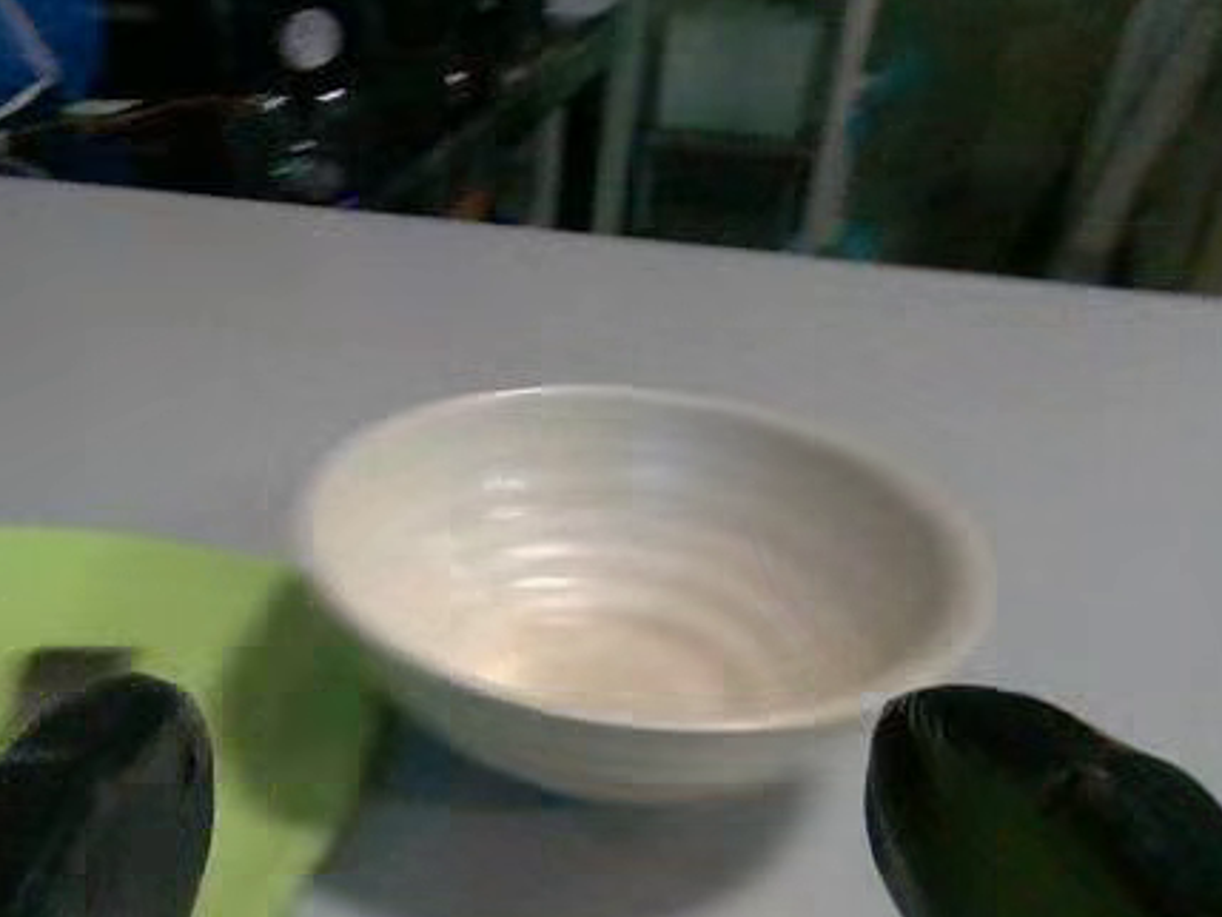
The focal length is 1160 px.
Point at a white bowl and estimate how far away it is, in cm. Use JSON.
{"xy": [645, 573], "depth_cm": 31.3}
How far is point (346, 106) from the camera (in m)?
0.855
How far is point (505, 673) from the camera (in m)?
0.292
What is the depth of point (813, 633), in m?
0.276
